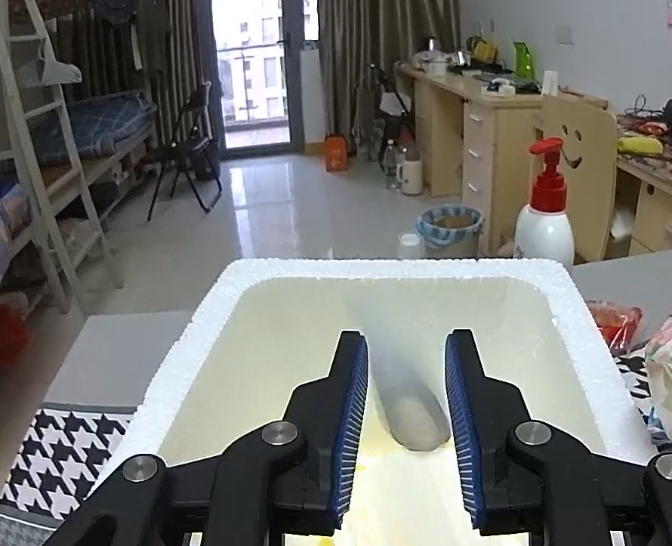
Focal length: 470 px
The depth of the spot at <138, 135> exceeds that of the white foam box near <583, 333> by 2.86m.
The picture puts the spot at <458, 388> at a depth of 0.10m.
Of the spot at <148, 106> and the spot at <28, 137>, nearest the camera position is the spot at <28, 137>.
